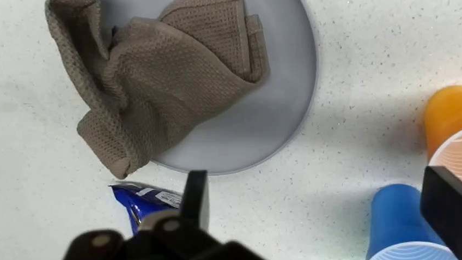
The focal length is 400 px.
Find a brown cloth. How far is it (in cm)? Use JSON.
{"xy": [160, 76], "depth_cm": 41.0}
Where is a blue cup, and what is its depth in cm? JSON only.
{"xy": [400, 226], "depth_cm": 36.1}
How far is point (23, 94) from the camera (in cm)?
49.3
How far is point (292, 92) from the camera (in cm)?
40.7
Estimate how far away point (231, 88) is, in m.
0.398
